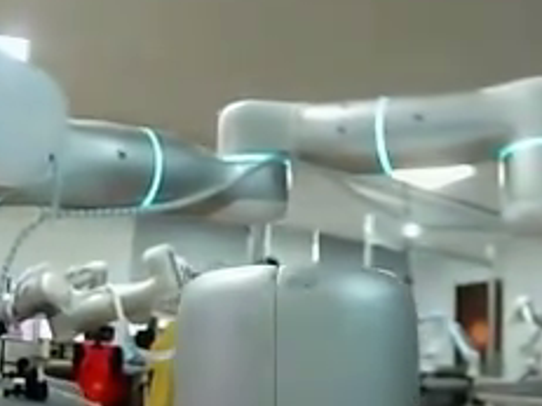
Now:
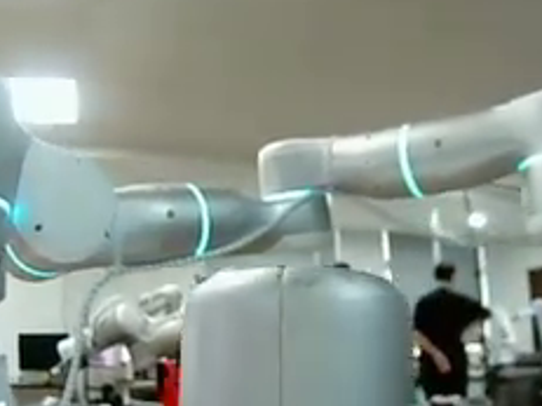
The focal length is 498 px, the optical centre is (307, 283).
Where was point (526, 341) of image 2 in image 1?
[447, 354]
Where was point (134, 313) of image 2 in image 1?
[60, 283]
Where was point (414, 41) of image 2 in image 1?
[376, 41]
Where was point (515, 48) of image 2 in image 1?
[476, 61]
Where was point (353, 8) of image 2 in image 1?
out of view
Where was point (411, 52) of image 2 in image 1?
[372, 52]
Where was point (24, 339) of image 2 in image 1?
out of view
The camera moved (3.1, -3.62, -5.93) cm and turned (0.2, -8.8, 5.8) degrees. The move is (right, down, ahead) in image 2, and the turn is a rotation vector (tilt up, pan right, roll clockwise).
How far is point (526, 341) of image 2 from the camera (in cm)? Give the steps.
Match in image 1: (447, 354)
Lens distortion: too large to triangulate
Depth by eye ≈ 495.5 cm
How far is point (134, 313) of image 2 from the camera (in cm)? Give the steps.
Match in image 1: (60, 283)
Lens distortion: too large to triangulate
Depth by eye ≈ 152.9 cm
